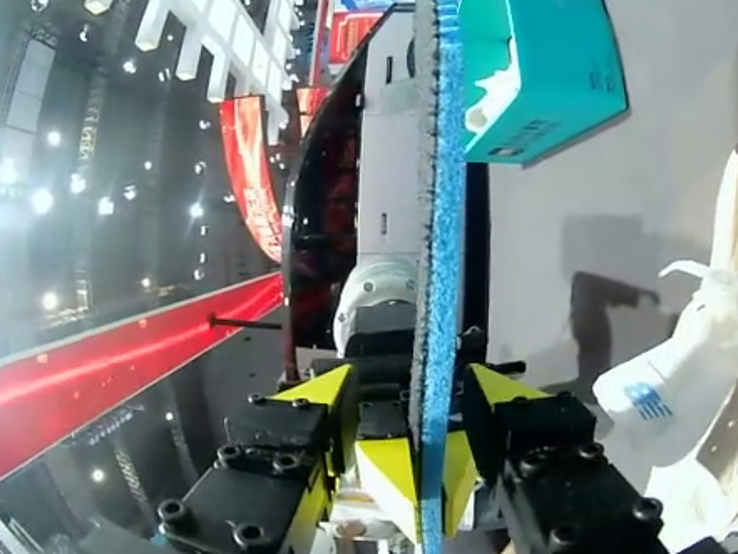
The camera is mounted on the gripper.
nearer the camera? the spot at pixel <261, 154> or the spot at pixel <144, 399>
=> the spot at pixel <144, 399>
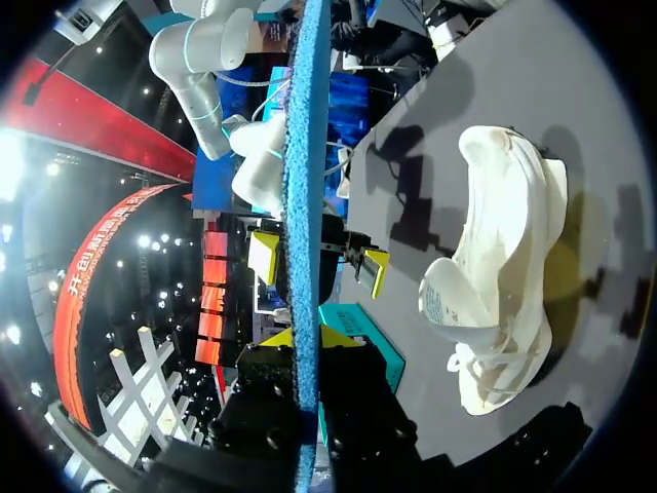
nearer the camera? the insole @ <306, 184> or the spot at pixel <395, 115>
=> the insole @ <306, 184>
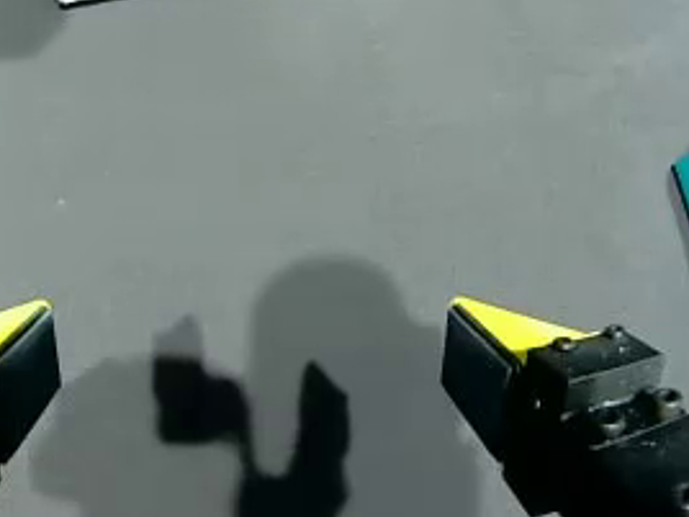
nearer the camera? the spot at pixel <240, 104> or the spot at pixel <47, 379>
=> the spot at pixel <47, 379>
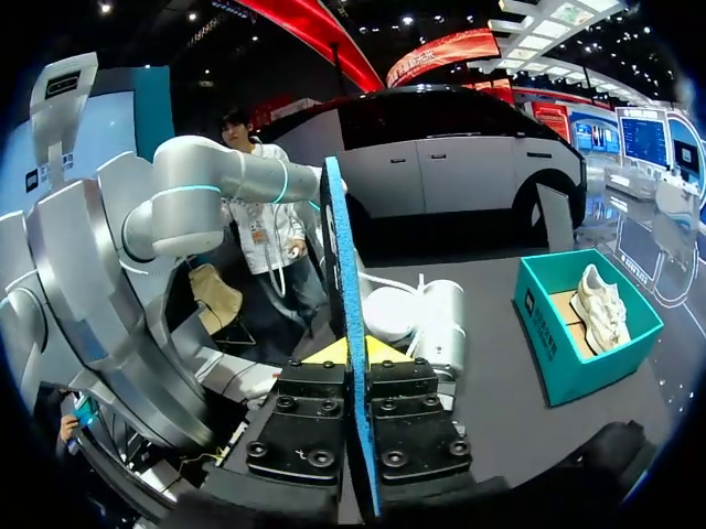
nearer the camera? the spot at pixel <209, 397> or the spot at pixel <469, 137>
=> the spot at pixel <209, 397>
